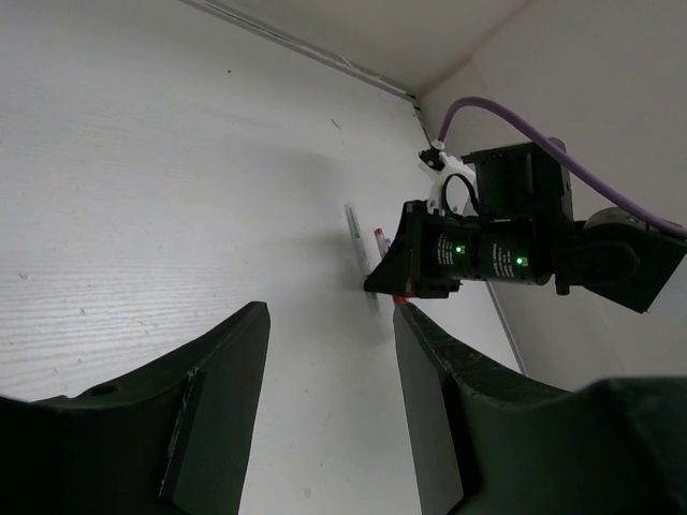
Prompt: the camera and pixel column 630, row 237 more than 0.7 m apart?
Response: No.

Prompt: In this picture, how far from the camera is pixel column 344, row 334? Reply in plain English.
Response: Approximately 0.449 m.

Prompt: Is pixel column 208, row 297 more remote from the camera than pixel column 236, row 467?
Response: Yes.

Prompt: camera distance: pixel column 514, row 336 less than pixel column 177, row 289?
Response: No.

